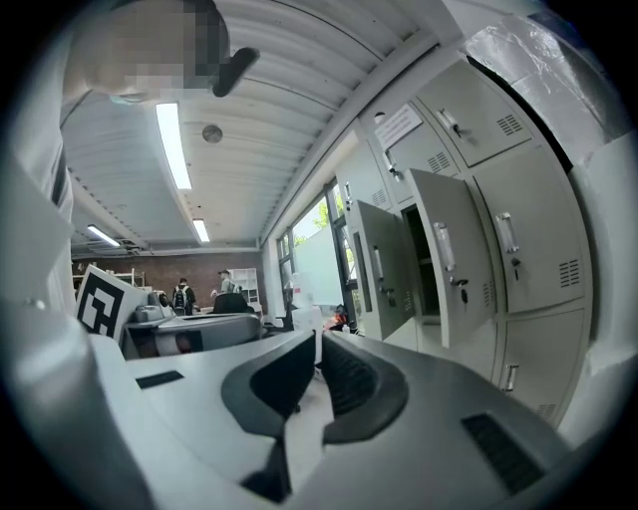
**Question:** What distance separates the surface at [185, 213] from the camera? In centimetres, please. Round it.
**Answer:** Maybe 223 centimetres.

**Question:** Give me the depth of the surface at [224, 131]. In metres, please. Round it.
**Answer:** I'd estimate 1.28 metres.

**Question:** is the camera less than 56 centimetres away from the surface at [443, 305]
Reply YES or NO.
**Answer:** YES

